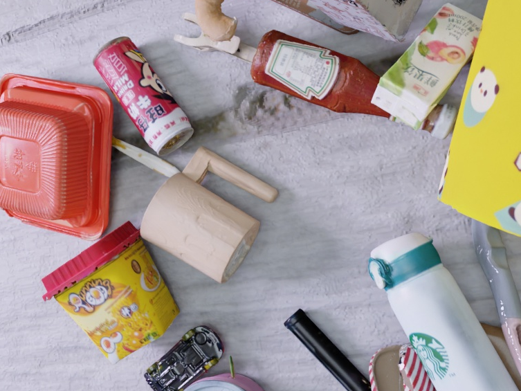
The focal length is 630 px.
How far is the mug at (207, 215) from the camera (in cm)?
69.3
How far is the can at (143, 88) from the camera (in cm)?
71.8
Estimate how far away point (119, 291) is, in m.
0.660
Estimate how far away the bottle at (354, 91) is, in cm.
63.9
